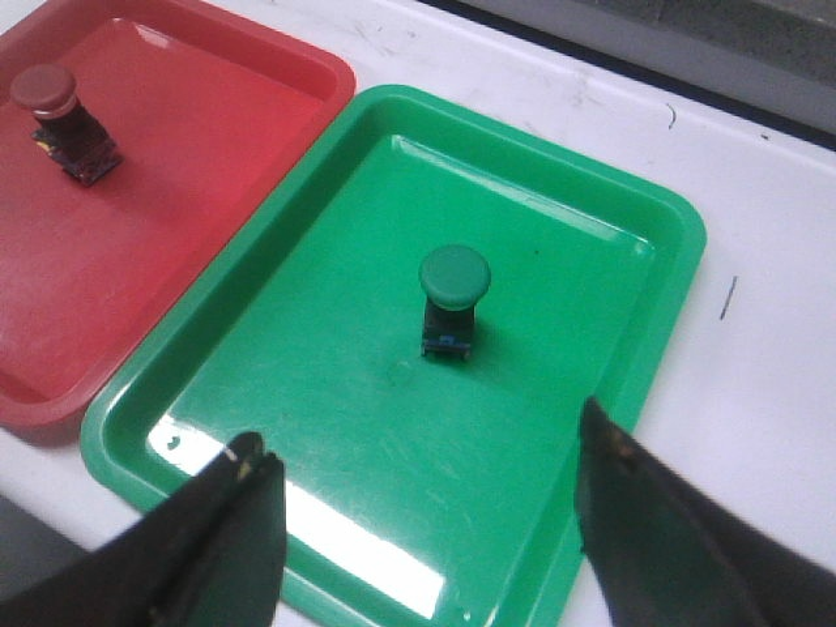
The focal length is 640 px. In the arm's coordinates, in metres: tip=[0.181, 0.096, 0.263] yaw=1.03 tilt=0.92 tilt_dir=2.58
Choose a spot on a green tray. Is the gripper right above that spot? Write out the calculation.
Green tray: pixel (431, 464)
Where the gripper would land: (423, 621)
Error right in the image: about 0.006 m
Error up in the image: about 0.077 m
Image right, in the arm's axes = (cos(yaw), sin(yaw)) = (cos(1.03), sin(1.03)) = (0.515, 0.857)
Image up, in the arm's axes = (-sin(yaw), cos(yaw)) = (-0.857, 0.515)
Move = error right * image right + error up * image up = 0.006 * (0.515, 0.857) + 0.077 * (-0.857, 0.515) = (-0.063, 0.045) m
Goal = tip + move = (0.181, 0.096) + (-0.063, 0.045) = (0.118, 0.141) m
Distance to move = sqrt((-0.063)^2 + 0.045^2) = 0.077 m
Lined up (within 0.02 m)? 0.077 >= 0.02, so no
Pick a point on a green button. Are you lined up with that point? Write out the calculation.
Green button: pixel (453, 271)
Where the gripper would land: (423, 621)
Error right in the image: about 0.018 m
Error up in the image: about 0.156 m
Image right, in the arm's axes = (cos(yaw), sin(yaw)) = (cos(1.03), sin(1.03)) = (0.515, 0.857)
Image up, in the arm's axes = (-sin(yaw), cos(yaw)) = (-0.857, 0.515)
Move = error right * image right + error up * image up = 0.018 * (0.515, 0.857) + 0.156 * (-0.857, 0.515) = (-0.124, 0.096) m
Goal = tip + move = (0.181, 0.096) + (-0.124, 0.096) = (0.057, 0.192) m
Distance to move = sqrt((-0.124)^2 + 0.096^2) = 0.157 m
Lined up (within 0.02 m)? 0.157 >= 0.02, so no
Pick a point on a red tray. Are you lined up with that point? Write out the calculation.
Red tray: pixel (213, 101)
Where the gripper would land: (423, 621)
Error right in the image: about -0.154 m
Error up in the image: about 0.357 m
Image right, in the arm's axes = (cos(yaw), sin(yaw)) = (cos(1.03), sin(1.03)) = (0.515, 0.857)
Image up, in the arm's axes = (-sin(yaw), cos(yaw)) = (-0.857, 0.515)
Move = error right * image right + error up * image up = -0.154 * (0.515, 0.857) + 0.357 * (-0.857, 0.515) = (-0.385, 0.052) m
Goal = tip + move = (0.181, 0.096) + (-0.385, 0.052) = (-0.204, 0.148) m
Distance to move = sqrt((-0.385)^2 + 0.052^2) = 0.388 m
Lined up (within 0.02 m)? 0.388 >= 0.02, so no
